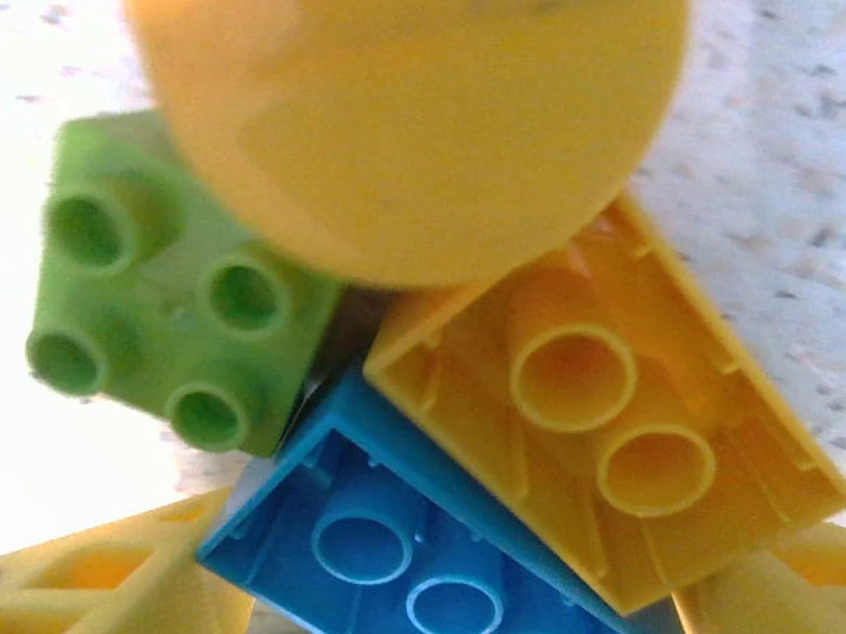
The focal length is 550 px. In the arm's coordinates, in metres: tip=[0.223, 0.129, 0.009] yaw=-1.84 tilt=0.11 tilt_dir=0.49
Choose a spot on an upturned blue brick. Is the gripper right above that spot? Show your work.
Upturned blue brick: pixel (404, 542)
Where the gripper would land: (456, 513)
Gap right in the image ≈ -0.004 m
Gap up in the image ≈ 0.018 m (measured in the arm's xy plane; from this camera angle, the point appears below the landing spot)
Image right, in the arm's axes = (cos(yaw), sin(yaw)) = (cos(-1.84), sin(-1.84)) = (-0.266, -0.964)
Image up, in the arm's axes = (-sin(yaw), cos(yaw)) = (0.964, -0.266)
Move = gap right × image right + gap up × image up = -0.004 × (-0.266, -0.964) + 0.018 × (0.964, -0.266) = (0.018, -0.001) m
Target = tip + move = (0.223, 0.129) + (0.018, -0.001) = (0.241, 0.128) m
Length of the move = √(0.018² + (-0.001)²) = 0.018 m
Lined up (within 0.02 m)? 0.018 < 0.02, so yes
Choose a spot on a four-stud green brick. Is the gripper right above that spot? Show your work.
Four-stud green brick: pixel (167, 319)
Where the gripper would land: (456, 513)
Gap right in the image ≈ -0.030 m
Gap up in the image ≈ 0.045 m
Image right, in the arm's axes = (cos(yaw), sin(yaw)) = (cos(-1.84), sin(-1.84)) = (-0.266, -0.964)
Image up, in the arm's axes = (-sin(yaw), cos(yaw)) = (0.964, -0.266)
Move = gap right × image right + gap up × image up = -0.030 × (-0.266, -0.964) + 0.045 × (0.964, -0.266) = (0.051, 0.017) m
Target = tip + move = (0.223, 0.129) + (0.051, 0.017) = (0.274, 0.146) m
Length of the move = √(0.051² + 0.017²) = 0.054 m
Lined up (within 0.02 m)? 0.054 ≥ 0.02, so no
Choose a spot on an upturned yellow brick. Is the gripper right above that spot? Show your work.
Upturned yellow brick: pixel (613, 431)
Where the gripper would land: (456, 513)
Gap right in the image ≈ 0.019 m
Gap up in the image ≈ 0.034 m
Image right, in the arm's axes = (cos(yaw), sin(yaw)) = (cos(-1.84), sin(-1.84)) = (-0.266, -0.964)
Image up, in the arm's axes = (-sin(yaw), cos(yaw)) = (0.964, -0.266)
Move = gap right × image right + gap up × image up = 0.019 × (-0.266, -0.964) + 0.034 × (0.964, -0.266) = (0.028, -0.027) m
Target = tip + move = (0.223, 0.129) + (0.028, -0.027) = (0.251, 0.102) m
Length of the move = √(0.028² + (-0.027)²) = 0.039 m
Lined up (within 0.02 m)? 0.039 ≥ 0.02, so no
